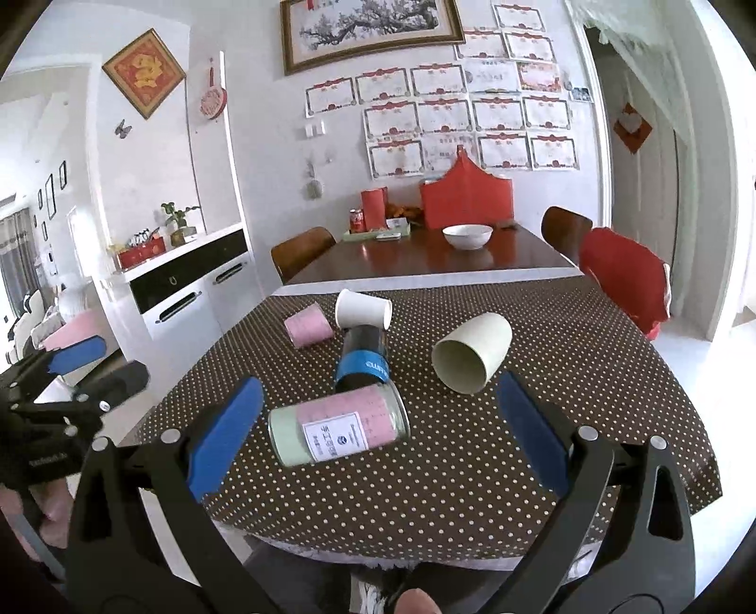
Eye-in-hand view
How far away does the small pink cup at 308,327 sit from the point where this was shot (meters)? It's roughly 0.486 meters from the lens.
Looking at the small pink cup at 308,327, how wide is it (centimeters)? Close to 7.1 centimeters.
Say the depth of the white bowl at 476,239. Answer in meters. It's 0.887 meters away.
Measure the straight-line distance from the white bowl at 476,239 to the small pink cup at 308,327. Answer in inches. approx 24.9 inches
